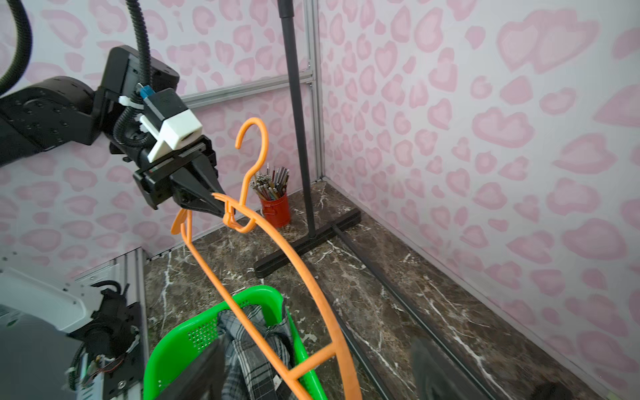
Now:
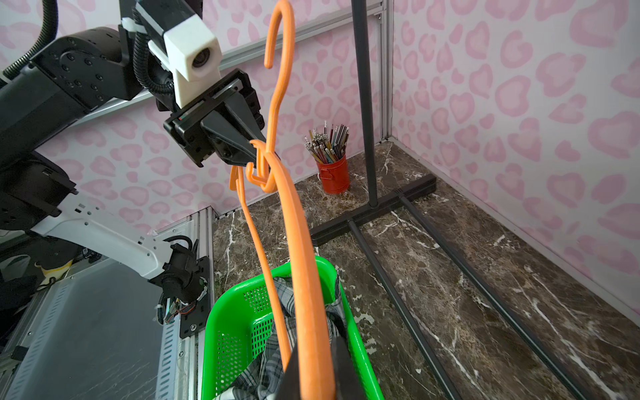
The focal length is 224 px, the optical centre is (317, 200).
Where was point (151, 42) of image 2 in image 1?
[142, 116]
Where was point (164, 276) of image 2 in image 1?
[90, 327]
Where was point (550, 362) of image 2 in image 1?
[442, 344]
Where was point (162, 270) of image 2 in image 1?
[90, 319]
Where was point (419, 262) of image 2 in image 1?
[351, 281]
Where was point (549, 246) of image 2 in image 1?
[438, 259]
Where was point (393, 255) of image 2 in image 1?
[330, 278]
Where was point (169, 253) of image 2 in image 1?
[99, 300]
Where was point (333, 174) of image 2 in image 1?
[276, 209]
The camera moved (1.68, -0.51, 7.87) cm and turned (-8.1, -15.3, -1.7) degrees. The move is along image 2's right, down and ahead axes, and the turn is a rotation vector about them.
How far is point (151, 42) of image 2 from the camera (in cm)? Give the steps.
Same point in image 1: (142, 116)
Lens distortion: small, but non-square pixels can throw off triangulation
Depth: about 16.3 cm
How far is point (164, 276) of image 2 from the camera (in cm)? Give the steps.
Same point in image 1: (90, 327)
Lens distortion: small, but non-square pixels can throw off triangulation
Depth: about 47.4 cm
